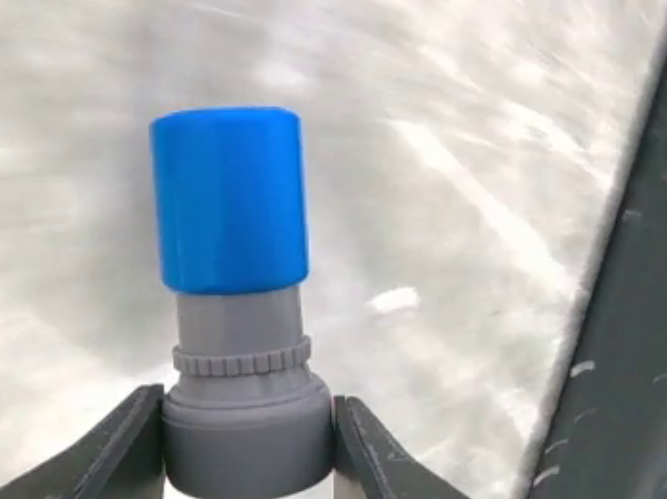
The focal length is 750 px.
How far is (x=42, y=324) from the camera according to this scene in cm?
21.4

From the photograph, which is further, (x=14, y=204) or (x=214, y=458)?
(x=14, y=204)

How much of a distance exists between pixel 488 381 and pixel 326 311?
0.068 meters

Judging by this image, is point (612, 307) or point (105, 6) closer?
point (105, 6)

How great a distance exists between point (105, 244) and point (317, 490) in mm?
108

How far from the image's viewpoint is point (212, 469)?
4.84 inches

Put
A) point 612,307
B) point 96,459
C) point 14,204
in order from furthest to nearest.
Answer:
point 612,307
point 14,204
point 96,459

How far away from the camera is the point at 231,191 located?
0.123m

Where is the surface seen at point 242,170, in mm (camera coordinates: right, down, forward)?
(-15, -13, 123)

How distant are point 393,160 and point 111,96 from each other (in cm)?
9.1

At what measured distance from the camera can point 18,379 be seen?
212mm

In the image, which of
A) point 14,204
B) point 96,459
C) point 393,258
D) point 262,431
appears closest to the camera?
point 96,459

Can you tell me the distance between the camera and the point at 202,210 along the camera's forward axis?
0.123 meters

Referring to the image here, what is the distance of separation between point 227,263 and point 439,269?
0.145 metres

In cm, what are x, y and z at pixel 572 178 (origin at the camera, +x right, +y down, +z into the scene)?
(8.5, -2.5, 27.4)

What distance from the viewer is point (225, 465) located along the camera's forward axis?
122mm

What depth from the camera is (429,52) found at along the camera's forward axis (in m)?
0.251

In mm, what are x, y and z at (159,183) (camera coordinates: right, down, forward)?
(-30, -11, 129)

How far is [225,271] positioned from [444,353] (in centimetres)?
15.3

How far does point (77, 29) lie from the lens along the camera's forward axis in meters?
0.213

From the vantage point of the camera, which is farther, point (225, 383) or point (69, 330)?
point (69, 330)

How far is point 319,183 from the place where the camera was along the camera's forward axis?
24.1 cm
